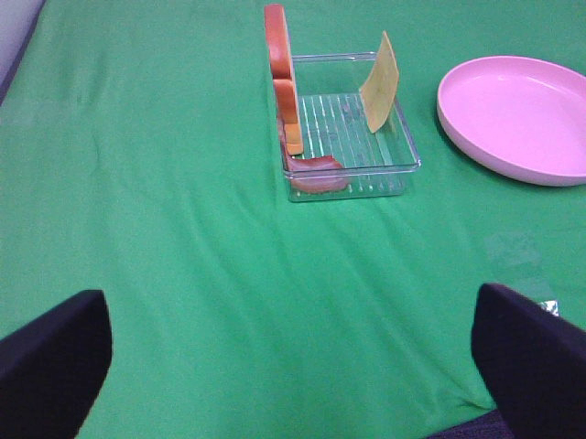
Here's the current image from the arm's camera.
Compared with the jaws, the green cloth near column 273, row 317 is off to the left.
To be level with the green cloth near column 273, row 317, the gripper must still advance 218 millimetres.
